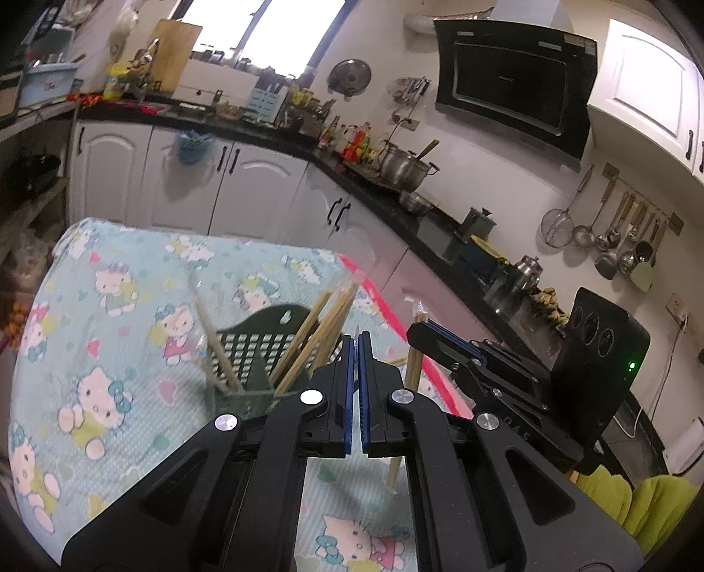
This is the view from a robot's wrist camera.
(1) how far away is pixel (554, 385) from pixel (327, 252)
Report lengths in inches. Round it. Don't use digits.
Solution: Twenty-eight inches.
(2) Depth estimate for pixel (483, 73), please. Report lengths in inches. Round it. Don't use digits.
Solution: Thirty-five inches.
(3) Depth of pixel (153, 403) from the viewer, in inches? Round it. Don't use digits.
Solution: Ten inches.
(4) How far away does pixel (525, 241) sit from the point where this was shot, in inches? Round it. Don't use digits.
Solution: Thirty-nine inches.
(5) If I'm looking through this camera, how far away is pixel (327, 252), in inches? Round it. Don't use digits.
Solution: Thirty-two inches.
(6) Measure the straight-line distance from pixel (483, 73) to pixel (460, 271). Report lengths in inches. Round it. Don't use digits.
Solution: Forty-one inches.
